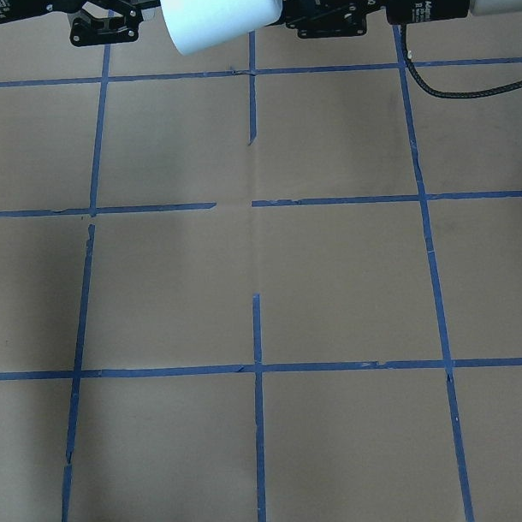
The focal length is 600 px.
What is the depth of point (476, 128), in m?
0.914
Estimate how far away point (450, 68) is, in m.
0.965
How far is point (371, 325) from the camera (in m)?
0.803
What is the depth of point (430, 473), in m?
0.722
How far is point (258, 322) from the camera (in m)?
0.813
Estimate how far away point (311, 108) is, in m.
0.948
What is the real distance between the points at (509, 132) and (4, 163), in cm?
78.3
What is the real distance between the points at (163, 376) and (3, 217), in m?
0.348
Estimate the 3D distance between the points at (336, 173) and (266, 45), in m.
0.261
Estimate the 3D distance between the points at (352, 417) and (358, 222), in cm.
26.9
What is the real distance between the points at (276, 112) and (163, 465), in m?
0.537
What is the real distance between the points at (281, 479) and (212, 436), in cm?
9.9
